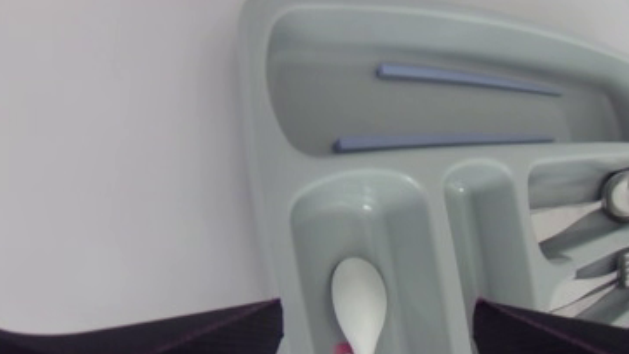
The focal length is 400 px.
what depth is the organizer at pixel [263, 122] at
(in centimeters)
Approximately 15.3 cm
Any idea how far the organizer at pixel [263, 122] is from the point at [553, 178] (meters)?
Approximately 0.204 m
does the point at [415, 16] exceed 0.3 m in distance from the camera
No
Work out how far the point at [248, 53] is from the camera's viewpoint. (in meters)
Approximately 0.159 m
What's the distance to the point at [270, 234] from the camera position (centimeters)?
Approximately 14.3 cm
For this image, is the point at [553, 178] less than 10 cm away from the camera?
No
